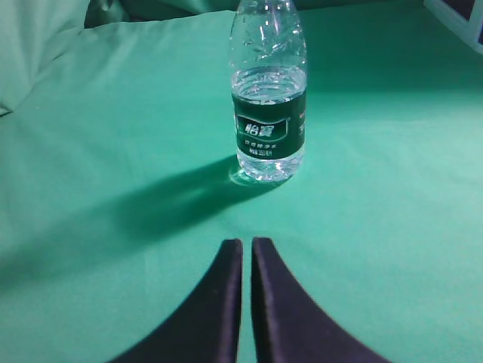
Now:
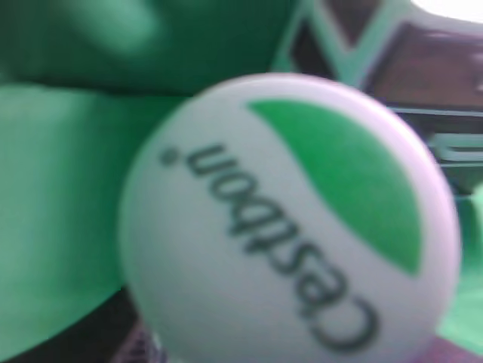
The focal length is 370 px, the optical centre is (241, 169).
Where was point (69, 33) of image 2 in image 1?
out of view
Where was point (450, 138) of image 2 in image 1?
out of view
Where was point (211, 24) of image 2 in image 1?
out of view
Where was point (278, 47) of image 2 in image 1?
out of view
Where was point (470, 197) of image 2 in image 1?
out of view
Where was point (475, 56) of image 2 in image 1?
out of view
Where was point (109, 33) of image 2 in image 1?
out of view
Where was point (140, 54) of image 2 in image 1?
out of view
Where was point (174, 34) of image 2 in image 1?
out of view
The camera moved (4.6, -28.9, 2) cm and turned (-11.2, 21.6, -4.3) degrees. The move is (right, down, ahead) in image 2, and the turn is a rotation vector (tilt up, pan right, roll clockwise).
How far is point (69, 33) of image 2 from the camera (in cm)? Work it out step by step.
Same point in image 1: out of view, so can't triangulate
Estimated depth ≈ 47.0 cm
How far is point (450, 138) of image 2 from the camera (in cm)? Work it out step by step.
Same point in image 1: out of view, so can't triangulate
Estimated depth ≈ 43.0 cm
